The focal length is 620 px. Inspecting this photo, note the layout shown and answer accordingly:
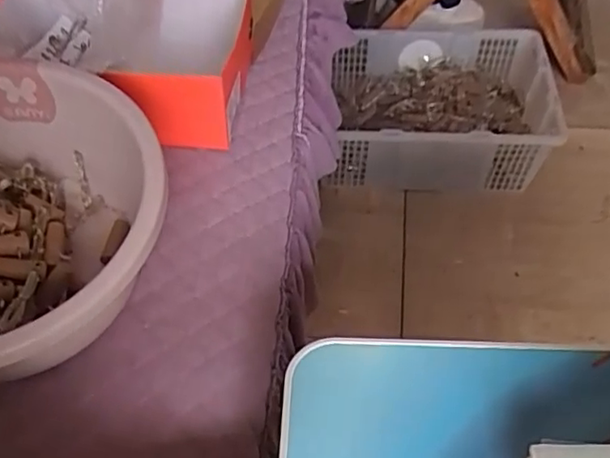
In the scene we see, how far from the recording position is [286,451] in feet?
1.477

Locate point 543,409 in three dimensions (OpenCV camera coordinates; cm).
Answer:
(17.3, 13.3, 45.1)

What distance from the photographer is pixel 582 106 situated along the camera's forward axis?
136.9cm

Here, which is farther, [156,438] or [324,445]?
[156,438]

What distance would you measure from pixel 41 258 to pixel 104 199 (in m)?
0.114

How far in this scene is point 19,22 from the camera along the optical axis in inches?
31.97

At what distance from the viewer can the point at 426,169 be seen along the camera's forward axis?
1231mm

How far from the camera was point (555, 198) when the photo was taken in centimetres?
124.2

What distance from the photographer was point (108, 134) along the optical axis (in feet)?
2.092

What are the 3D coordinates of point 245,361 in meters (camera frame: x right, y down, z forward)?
(-0.058, 0.129, 0.583)

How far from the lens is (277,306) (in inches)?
25.14

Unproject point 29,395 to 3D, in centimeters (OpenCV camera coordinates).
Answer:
(-24.6, 14.8, 52.4)

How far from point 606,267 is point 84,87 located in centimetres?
94.5

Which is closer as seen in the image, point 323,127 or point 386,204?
point 323,127

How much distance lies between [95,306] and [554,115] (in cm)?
99.1

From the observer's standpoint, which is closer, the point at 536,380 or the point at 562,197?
the point at 536,380

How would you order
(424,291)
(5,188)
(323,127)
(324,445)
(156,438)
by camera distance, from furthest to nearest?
(424,291) > (323,127) > (5,188) > (156,438) > (324,445)

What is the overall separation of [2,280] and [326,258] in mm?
755

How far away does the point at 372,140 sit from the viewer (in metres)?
1.175

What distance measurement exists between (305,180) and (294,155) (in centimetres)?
3.3

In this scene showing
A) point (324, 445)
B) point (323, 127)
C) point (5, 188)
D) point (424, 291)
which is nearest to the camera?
point (324, 445)

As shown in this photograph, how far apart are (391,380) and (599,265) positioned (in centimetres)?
82.3

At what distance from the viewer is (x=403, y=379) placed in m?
0.472
